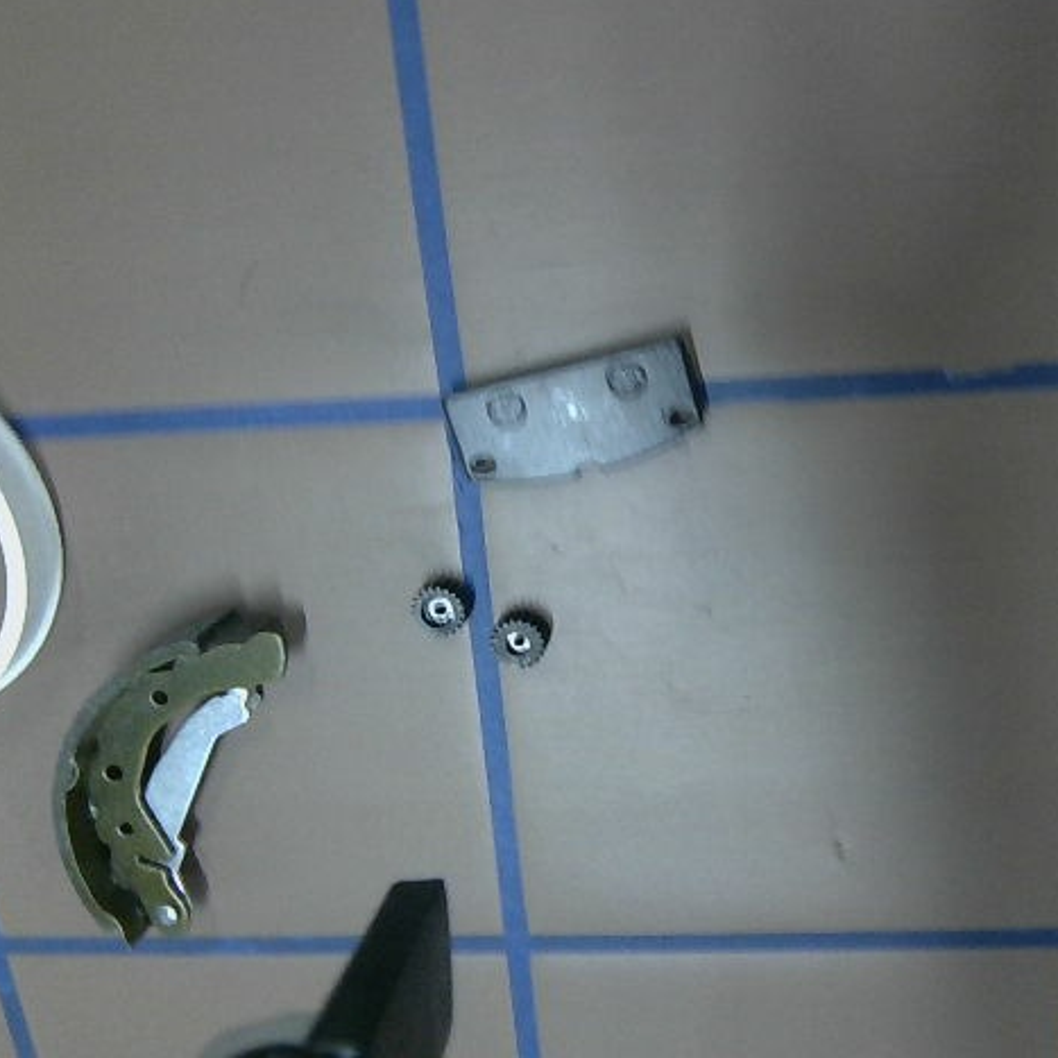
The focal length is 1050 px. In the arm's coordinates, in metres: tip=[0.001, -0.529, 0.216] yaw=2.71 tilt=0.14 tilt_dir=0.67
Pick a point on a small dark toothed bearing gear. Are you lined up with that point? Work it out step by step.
Small dark toothed bearing gear: pixel (522, 633)
Going straight down, the gripper lands at: (757, 521)
Offset right in the picture ≈ -0.090 m
Offset up in the picture ≈ -0.041 m
Picture right, in the arm's axes = (cos(yaw), sin(yaw)) = (cos(2.71), sin(2.71)) = (-0.908, 0.418)
Picture up, in the arm's axes = (-sin(yaw), cos(yaw)) = (-0.418, -0.908)
Move = offset right × picture right + offset up × picture up = -0.090 × (-0.908, 0.418) + (-0.041) × (-0.418, -0.908) = (0.099, 0.000) m
New position = tip + move = (0.001, -0.529) + (0.099, 0.000) = (0.100, -0.529) m
Length of the move = √(0.099² + 0.000²) = 0.099 m
Lined up (within 0.02 m)? 0.099 ≥ 0.02, so no
